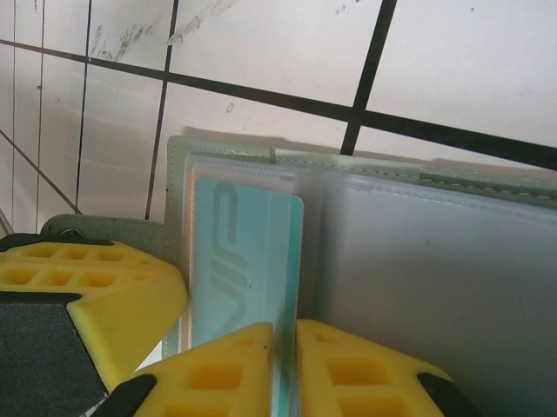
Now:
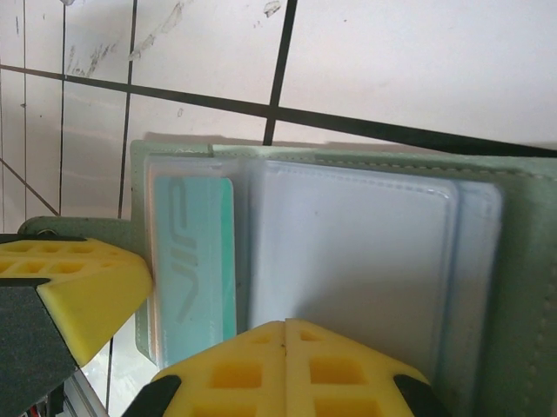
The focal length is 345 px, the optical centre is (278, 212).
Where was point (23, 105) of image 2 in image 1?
[39, 87]
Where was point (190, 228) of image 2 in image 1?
[243, 243]
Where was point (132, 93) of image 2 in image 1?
[170, 82]
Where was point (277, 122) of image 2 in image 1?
[362, 128]
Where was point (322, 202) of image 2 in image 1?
[430, 233]
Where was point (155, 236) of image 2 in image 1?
[196, 246]
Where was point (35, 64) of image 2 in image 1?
[54, 44]
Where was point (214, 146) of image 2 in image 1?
[277, 150]
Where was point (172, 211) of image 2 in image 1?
[220, 220]
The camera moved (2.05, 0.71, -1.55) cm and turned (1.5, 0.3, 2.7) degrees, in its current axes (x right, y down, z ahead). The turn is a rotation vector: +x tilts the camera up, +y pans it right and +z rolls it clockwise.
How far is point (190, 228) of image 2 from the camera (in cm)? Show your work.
In image 1: (243, 243)
Lens distortion: small
Without the rotation = (243, 243) rotated by (-1.5, -0.3, -2.7) degrees = (243, 254)
Shift in x = 243 - 190 = 53 px
Pixels from centre = 243 - 278 = -35 px
Depth = (focal length * move right - pixels from centre * move ahead) / shift = (345 * 2.05 - (-35) * (-1.55)) / 53 = (707.25 - 54.25) / 53 = 653 / 53 = 12.3 cm
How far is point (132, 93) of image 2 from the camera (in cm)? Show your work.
In image 1: (170, 82)
Lens distortion: small
Without the rotation = (170, 82) rotated by (-1.5, -0.3, -2.7) degrees = (163, 97)
Shift in x = 163 - 132 = 31 px
Pixels from centre = 163 - 278 = -115 px
Depth = (focal length * move right - pixels from centre * move ahead) / shift = (345 * 2.05 - (-115) * (-1.55)) / 31 = (707.25 - 178.25) / 31 = 529 / 31 = 17.1 cm
